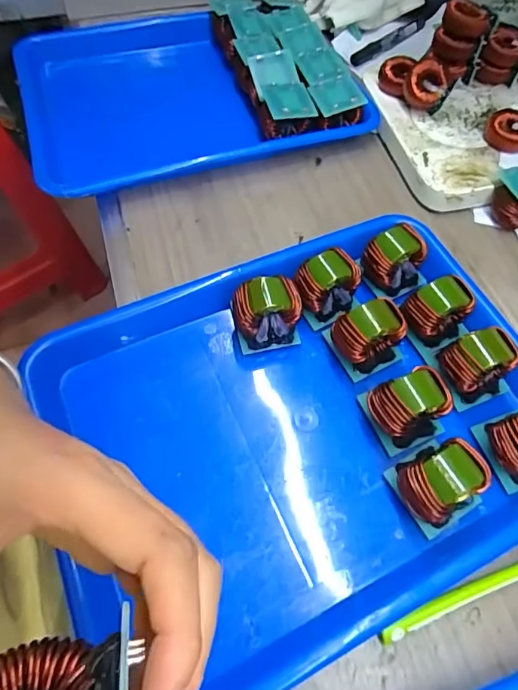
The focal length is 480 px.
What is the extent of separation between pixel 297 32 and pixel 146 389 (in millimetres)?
412

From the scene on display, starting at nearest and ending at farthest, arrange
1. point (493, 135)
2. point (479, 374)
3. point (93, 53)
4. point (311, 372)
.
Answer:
1. point (479, 374)
2. point (311, 372)
3. point (493, 135)
4. point (93, 53)

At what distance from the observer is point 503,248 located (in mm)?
429

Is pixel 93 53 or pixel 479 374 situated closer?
pixel 479 374

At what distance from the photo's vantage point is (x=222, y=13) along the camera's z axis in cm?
51.8

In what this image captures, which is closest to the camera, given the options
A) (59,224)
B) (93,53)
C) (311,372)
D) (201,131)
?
(311,372)

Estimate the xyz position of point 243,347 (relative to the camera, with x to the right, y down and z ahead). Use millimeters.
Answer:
(-11, 1, 361)

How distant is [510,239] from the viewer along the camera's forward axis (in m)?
0.43

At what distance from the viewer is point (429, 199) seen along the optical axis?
43.1 cm

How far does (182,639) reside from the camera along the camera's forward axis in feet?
0.42

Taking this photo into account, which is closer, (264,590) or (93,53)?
(264,590)

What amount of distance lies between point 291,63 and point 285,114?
7.3 centimetres

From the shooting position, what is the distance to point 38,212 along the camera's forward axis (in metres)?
0.98

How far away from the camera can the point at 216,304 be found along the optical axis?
0.37 metres

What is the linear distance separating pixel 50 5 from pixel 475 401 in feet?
3.92

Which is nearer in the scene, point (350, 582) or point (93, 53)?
point (350, 582)

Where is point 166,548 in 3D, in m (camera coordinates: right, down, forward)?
(-0.025, 0.055, 0.138)

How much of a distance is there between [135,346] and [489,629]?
0.946ft

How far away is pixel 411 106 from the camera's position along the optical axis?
467 millimetres

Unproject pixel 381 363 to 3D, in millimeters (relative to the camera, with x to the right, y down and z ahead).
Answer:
(91, 12, 356)

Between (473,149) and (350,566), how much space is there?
1.272ft

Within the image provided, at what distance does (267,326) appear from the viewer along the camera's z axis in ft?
1.15

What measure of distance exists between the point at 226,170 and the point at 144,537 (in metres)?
0.39
